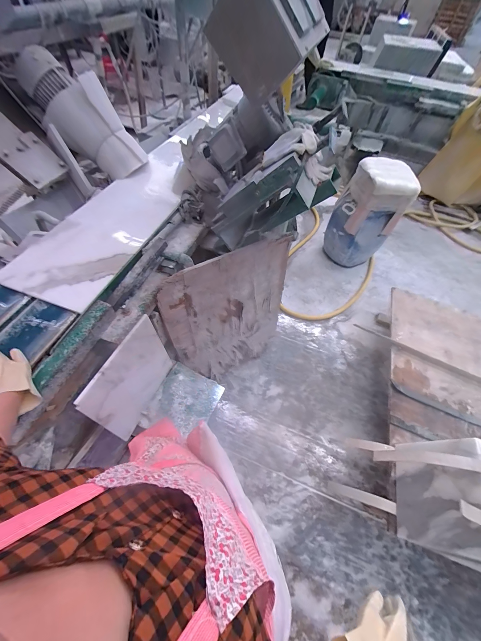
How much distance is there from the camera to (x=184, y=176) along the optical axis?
3.169 ft

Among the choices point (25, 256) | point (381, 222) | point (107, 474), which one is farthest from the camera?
point (381, 222)

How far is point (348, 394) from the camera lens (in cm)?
138.8

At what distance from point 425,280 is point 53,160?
2.386 m

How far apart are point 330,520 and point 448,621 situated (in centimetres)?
47.9

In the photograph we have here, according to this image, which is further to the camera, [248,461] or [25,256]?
[248,461]

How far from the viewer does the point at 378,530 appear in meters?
1.034

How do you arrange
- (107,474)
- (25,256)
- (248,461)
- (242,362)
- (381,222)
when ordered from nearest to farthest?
(107,474), (25,256), (248,461), (242,362), (381,222)

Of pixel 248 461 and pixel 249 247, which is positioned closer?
pixel 249 247

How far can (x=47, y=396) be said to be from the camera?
1.897ft

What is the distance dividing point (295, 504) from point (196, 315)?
3.008 feet

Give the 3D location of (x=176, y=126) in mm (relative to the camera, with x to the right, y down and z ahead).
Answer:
(-401, -1223, 1558)

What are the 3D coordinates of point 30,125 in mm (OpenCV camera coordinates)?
(-753, -700, 886)

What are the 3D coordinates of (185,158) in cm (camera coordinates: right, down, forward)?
(-21.5, -62.9, 95.9)

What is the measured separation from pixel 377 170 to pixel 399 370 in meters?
1.175

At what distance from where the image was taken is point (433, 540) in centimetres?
75.4

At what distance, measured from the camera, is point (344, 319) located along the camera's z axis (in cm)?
167.7

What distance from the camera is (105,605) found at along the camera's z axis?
0.515 ft

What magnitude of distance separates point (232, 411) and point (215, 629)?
3.904 ft

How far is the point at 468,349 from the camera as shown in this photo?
1324mm

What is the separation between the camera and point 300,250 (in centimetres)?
206.8

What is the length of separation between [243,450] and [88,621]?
116.8 centimetres

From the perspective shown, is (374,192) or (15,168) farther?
(374,192)
